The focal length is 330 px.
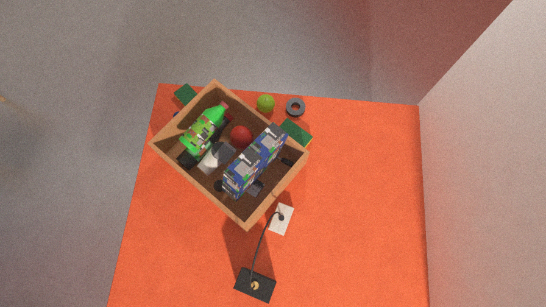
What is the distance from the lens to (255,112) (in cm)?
104.7

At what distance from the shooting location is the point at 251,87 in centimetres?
190.5

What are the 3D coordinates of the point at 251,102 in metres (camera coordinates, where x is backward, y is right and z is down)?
(-1.193, -0.078, -0.186)

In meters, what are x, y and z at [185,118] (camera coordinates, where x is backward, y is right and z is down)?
(-1.079, -0.286, -0.115)

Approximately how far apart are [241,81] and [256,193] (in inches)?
39.73

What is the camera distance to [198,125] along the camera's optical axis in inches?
39.74

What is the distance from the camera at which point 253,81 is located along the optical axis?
191.7cm

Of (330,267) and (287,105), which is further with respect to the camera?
(287,105)

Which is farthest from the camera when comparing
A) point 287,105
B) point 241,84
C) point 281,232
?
point 241,84

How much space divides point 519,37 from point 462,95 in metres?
0.22

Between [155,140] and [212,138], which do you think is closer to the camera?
[155,140]

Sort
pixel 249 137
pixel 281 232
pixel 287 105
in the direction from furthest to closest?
1. pixel 287 105
2. pixel 249 137
3. pixel 281 232

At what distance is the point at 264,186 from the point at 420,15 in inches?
66.69

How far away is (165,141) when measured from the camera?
42.01 inches

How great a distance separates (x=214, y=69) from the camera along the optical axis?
6.373ft

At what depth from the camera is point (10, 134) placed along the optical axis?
1.80 metres

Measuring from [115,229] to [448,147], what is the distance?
4.968ft

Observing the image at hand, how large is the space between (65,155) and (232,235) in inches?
48.95

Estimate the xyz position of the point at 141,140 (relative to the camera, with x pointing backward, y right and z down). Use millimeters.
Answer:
(-1794, -714, -71)

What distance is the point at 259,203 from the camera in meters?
1.07

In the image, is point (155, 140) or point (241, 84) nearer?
point (155, 140)

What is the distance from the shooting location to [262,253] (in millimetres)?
1025

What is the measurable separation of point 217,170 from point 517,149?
0.81 m
